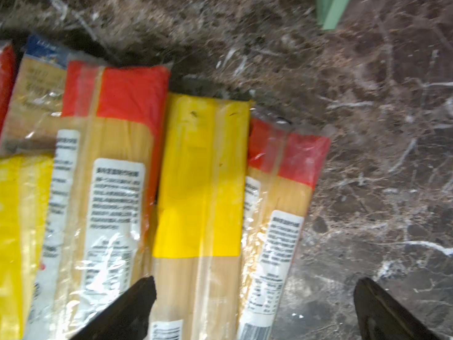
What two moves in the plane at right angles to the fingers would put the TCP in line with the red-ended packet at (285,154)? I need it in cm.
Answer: Right by 3.3 cm, up by 1.2 cm
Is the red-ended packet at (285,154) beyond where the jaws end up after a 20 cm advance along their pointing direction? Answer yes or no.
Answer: No
